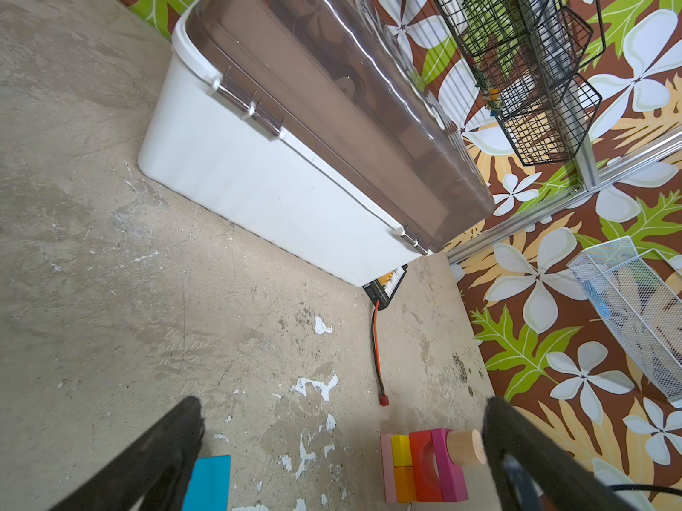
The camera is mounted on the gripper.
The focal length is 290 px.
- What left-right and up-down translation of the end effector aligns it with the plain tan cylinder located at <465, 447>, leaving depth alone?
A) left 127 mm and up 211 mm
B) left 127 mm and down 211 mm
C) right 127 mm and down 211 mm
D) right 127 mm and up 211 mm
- C
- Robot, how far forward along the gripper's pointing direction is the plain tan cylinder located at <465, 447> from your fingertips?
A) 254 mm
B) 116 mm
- B
